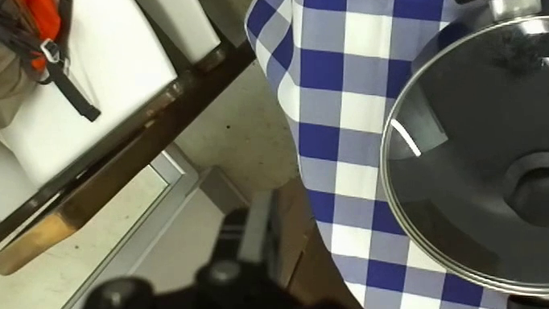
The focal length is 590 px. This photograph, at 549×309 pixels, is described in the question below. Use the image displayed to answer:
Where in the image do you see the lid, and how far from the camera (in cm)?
(506, 105), 42.6 cm

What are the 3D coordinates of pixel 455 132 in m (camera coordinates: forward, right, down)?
(0.454, 0.142, -0.017)

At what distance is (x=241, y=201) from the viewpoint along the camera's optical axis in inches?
67.51

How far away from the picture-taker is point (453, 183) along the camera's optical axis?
1.564 ft

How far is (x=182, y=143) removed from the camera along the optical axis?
1681 millimetres

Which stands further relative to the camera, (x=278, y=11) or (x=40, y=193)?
(x=40, y=193)

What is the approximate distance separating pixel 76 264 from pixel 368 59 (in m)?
1.730

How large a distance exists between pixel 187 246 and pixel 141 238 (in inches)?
4.62

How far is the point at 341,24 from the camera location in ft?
1.826

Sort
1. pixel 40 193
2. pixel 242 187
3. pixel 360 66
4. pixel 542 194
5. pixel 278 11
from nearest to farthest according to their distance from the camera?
pixel 542 194 → pixel 360 66 → pixel 278 11 → pixel 40 193 → pixel 242 187

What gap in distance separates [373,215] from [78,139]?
53.7 cm

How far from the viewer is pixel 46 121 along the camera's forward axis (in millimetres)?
1001

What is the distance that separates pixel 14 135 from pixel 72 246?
3.396 feet

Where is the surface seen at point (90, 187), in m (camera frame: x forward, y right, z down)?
(0.780, -0.233, 0.042)

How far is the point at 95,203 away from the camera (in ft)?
2.576

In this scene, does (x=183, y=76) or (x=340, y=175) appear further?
(x=183, y=76)

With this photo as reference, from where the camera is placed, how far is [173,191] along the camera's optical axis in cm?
163.0

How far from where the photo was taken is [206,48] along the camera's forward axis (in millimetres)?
972
